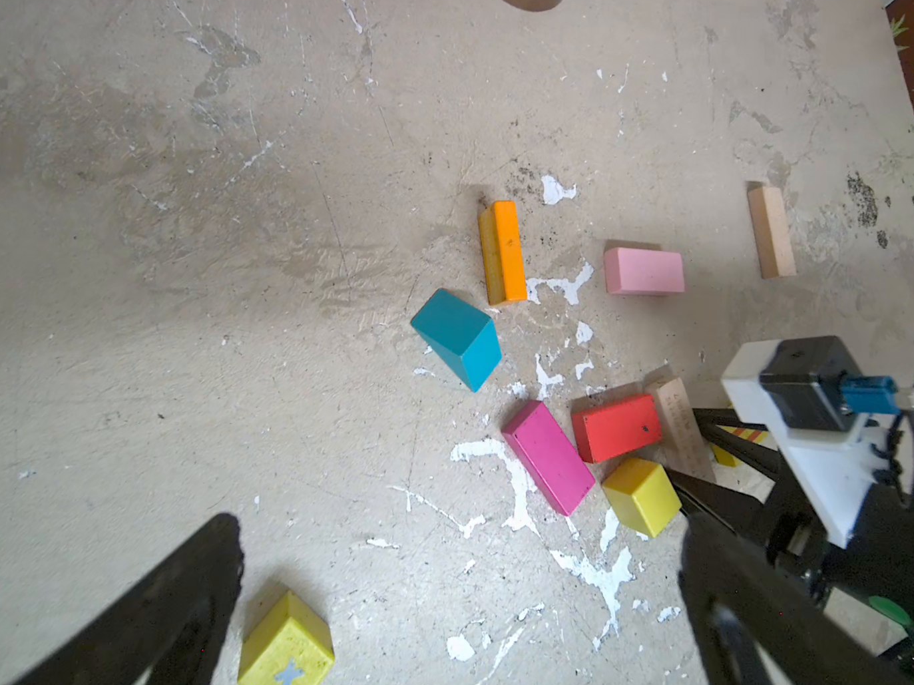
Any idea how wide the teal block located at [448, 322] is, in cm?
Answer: 3.4 centimetres
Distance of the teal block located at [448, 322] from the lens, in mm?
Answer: 263 millimetres
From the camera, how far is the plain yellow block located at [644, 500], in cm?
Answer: 27.5 centimetres
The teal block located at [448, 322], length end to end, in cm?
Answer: 5.6 centimetres
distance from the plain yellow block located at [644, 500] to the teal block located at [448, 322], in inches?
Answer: 6.2 inches
